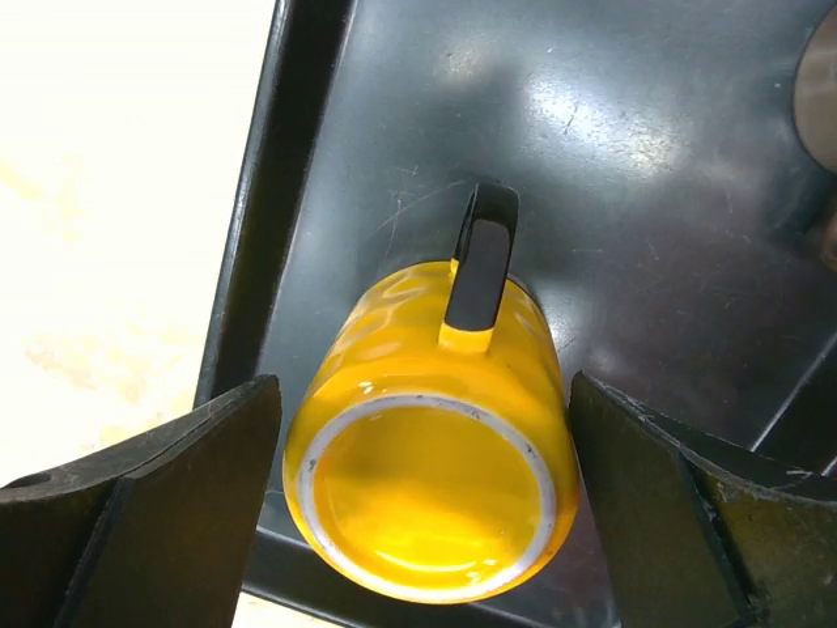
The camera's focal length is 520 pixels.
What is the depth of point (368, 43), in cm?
17.2
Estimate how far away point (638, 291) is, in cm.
19.6
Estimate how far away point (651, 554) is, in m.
0.093
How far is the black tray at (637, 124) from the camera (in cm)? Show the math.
Physical size ≈ 20.3 cm
Edges: (230, 230), (803, 230)
Size in the image = 803 - 230 = 573 px
Depth = focal length * physical size / size in the image = 520 * 20.3 / 573 = 18.4 cm
